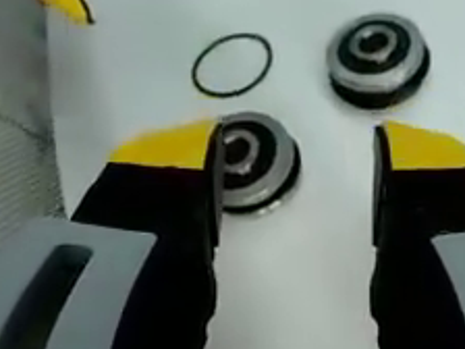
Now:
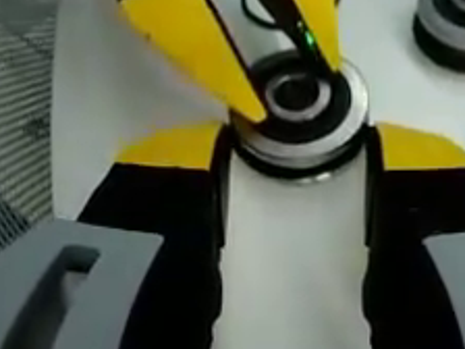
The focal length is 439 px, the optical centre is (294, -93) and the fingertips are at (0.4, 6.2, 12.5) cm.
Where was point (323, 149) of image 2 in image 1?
[263, 188]
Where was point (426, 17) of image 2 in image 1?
[335, 70]
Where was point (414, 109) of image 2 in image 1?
[340, 144]
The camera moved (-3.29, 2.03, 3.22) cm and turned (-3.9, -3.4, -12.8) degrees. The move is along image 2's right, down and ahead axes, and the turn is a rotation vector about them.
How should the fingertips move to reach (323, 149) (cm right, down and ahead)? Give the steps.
Same point in image 1: (263, 188)
Lens distortion: too large to triangulate
Depth ≈ 10.7 cm
Right of the camera ≈ 0.8 cm
Down from the camera ≈ 6.6 cm
Offset = (right, down, depth) - fingertips = (0.8, 6.6, 10.7) - (0.4, 6.2, 12.5) = (0.4, 0.4, -1.8) cm
Between the fingers? yes
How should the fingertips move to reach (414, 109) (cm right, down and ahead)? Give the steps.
Same point in image 1: (340, 144)
Lens distortion: too large to triangulate
Depth ≈ 13.1 cm
Right of the camera ≈ 4.0 cm
Down from the camera ≈ 6.7 cm
Offset = (right, down, depth) - fingertips = (4.0, 6.7, 13.1) - (0.4, 6.2, 12.5) = (3.6, 0.5, 0.6) cm
Between the fingers? maybe
